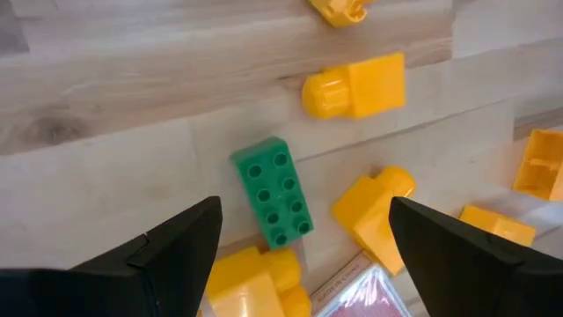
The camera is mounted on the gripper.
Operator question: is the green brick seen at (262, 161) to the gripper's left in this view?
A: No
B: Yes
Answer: B
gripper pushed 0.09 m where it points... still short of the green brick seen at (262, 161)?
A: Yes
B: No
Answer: B
